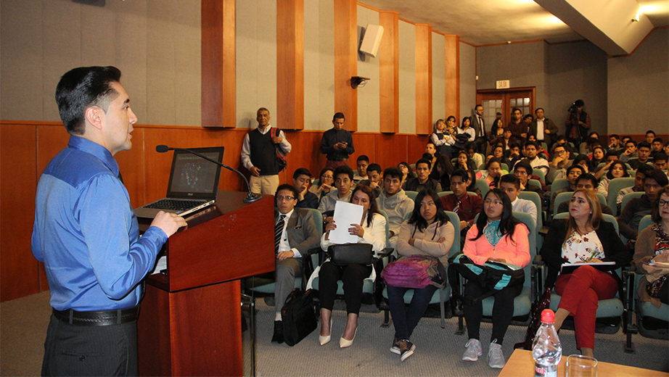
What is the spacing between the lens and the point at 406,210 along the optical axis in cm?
444

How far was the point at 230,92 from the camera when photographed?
19.9ft

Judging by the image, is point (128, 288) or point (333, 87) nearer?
point (128, 288)

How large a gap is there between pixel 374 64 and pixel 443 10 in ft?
5.88

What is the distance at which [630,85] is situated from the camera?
11.1 m

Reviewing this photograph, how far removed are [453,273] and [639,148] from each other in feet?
18.8

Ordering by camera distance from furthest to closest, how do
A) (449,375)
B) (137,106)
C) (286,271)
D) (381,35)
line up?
(381,35), (137,106), (286,271), (449,375)

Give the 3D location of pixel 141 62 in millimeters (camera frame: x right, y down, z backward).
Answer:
(-2133, -1394, -5223)

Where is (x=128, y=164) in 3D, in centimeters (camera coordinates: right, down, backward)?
(-217, -25, -498)

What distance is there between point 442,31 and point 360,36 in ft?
10.7

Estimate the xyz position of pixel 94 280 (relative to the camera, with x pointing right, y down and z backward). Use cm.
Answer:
(-68, 26, -135)

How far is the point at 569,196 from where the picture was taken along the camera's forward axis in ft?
14.1

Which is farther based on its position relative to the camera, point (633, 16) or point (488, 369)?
point (633, 16)

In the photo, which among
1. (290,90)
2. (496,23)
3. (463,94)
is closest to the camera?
(290,90)

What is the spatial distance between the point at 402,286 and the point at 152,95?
373 centimetres

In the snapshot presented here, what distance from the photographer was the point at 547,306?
2.82 m

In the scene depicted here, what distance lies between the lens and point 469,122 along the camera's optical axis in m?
10.4

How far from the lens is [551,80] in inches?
484

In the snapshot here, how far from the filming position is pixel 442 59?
11.3 meters

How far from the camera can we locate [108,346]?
4.48ft

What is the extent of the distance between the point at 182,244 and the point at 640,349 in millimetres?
3065

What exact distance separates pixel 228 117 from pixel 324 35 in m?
2.75

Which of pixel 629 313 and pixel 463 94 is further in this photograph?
pixel 463 94
